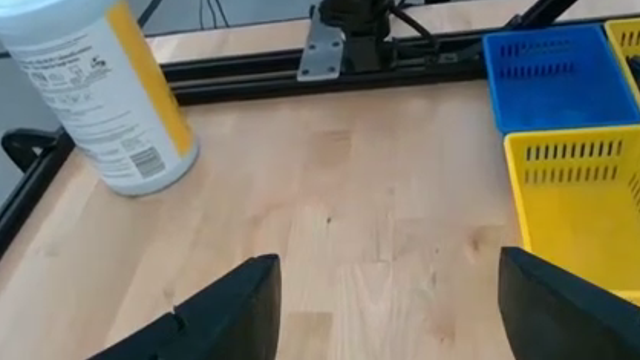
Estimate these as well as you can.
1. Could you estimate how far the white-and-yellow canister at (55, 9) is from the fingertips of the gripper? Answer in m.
Measured from the fingertips, the white-and-yellow canister at (55, 9) is 0.381 m away.
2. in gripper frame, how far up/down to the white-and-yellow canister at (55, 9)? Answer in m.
The gripper's vertical error to the white-and-yellow canister at (55, 9), expressed in its own frame, is 0.048 m up.
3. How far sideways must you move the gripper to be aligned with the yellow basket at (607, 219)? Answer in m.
The side offset from the fingertips to the yellow basket at (607, 219) works out to 0.203 m right.
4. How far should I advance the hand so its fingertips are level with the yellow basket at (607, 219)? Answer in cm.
The yellow basket at (607, 219) lies ahead of the gripper tips, along the gripper axis, by 26.6 cm.
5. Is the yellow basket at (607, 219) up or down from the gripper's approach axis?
In the tool frame, the vertical direction toward the yellow basket at (607, 219) is down.
